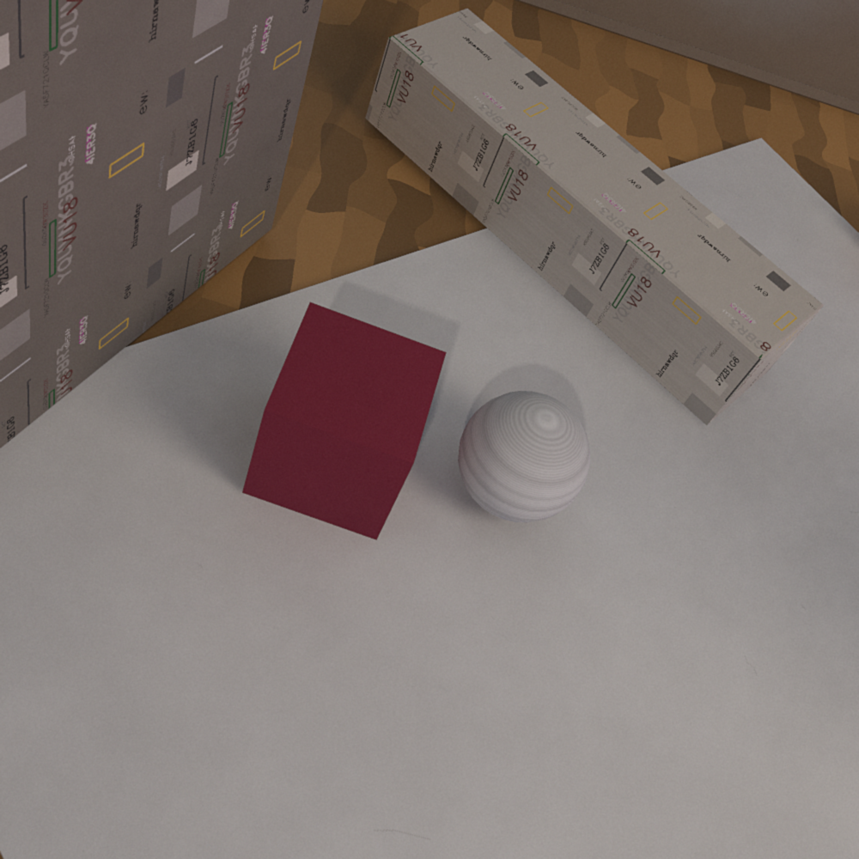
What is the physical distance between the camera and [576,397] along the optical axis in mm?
404

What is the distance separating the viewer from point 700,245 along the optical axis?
40.8 cm

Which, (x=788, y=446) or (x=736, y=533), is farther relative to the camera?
(x=788, y=446)

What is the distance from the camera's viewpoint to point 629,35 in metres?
0.562

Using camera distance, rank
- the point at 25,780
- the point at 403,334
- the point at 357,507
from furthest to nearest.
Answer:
the point at 403,334, the point at 357,507, the point at 25,780

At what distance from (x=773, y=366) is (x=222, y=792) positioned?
280 millimetres

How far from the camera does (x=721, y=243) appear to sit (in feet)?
1.353

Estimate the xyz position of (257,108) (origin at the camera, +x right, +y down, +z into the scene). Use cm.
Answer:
(-5.4, -10.0, 33.8)

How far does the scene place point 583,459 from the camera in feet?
1.119

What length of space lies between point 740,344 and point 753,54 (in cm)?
24.7

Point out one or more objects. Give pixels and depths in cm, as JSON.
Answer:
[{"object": "cube", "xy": [344, 422], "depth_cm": 31.1}]

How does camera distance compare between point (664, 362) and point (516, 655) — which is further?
point (664, 362)

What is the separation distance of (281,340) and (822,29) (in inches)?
13.46

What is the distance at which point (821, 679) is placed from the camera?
36.1 centimetres

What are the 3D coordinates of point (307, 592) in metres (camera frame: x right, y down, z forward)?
(-0.037, 0.049, 0.327)

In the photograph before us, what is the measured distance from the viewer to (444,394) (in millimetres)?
387

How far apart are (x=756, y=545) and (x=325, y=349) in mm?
173

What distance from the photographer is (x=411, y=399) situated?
32.3 cm
